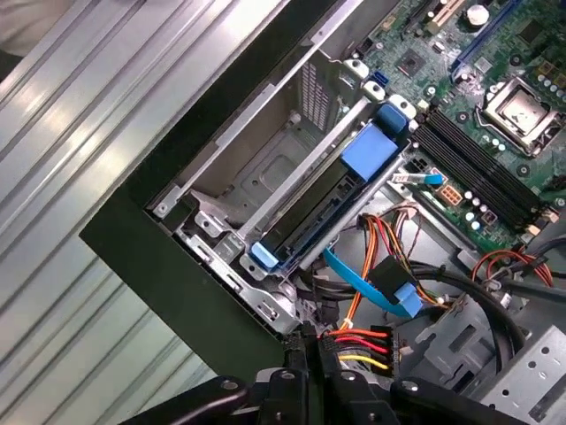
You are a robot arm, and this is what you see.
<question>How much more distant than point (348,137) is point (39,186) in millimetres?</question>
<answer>166 mm</answer>
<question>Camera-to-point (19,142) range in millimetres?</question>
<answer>379 mm</answer>
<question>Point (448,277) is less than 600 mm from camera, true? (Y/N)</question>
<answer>Y</answer>
